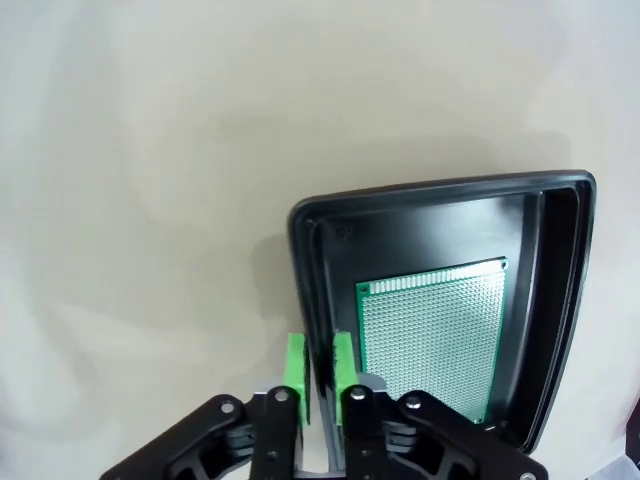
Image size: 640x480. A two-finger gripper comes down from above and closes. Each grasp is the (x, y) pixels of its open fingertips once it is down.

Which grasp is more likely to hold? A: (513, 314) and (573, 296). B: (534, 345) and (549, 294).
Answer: A

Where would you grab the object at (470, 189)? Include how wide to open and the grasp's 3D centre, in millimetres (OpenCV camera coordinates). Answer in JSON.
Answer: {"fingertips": [[488, 130], [496, 219]], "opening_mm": 40, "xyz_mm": [77, -30, 145]}

